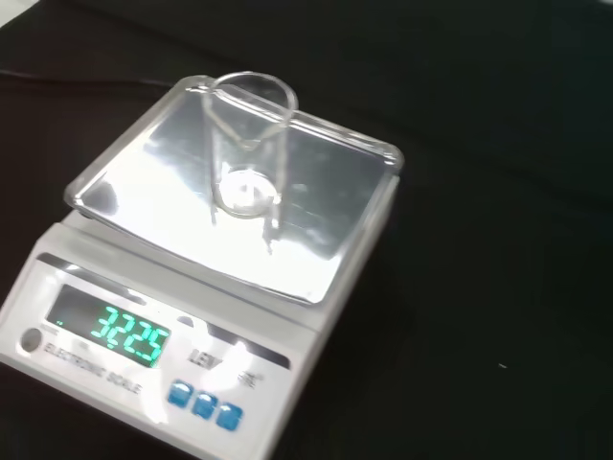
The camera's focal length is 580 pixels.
what depth is the spot at pixel column 44, row 424 at
(a) 1511 millimeters
(b) 361 millimeters
(c) 739 millimeters
(b) 361 millimeters
Would you say the spot at pixel column 354, row 173 or the spot at pixel column 534, row 145 is farther from the camera?
(a) the spot at pixel column 534, row 145
(b) the spot at pixel column 354, row 173
(a) the spot at pixel column 534, row 145
For this image, determine the depth of the spot at pixel column 115, row 316.
(a) 359 millimeters
(b) 584 millimeters
(a) 359 millimeters
i need the depth for the spot at pixel column 127, row 424
(a) 660 millimeters
(b) 345 millimeters
(b) 345 millimeters
Q: distance between the spot at pixel column 413, row 356 and the spot at pixel column 525, row 156?
(a) 127 millimeters
(b) 241 millimeters
(c) 456 millimeters
(d) 67 millimeters
(b) 241 millimeters
Does the spot at pixel column 413, row 356 appear deeper in the image than the spot at pixel column 525, row 156?
(a) Yes
(b) No
(b) No
